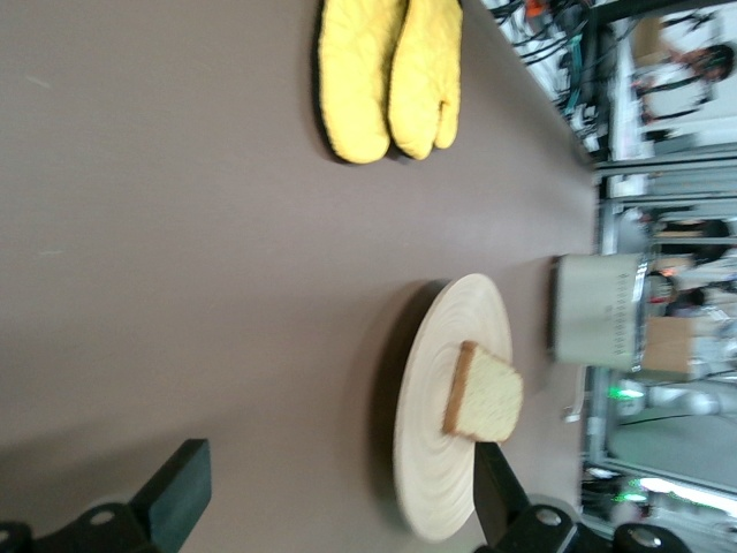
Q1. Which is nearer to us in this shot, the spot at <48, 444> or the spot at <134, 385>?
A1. The spot at <48, 444> is nearer the lens.

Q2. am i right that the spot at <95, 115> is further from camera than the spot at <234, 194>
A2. no

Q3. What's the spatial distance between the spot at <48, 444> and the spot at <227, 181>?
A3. Around 16.6 centimetres.

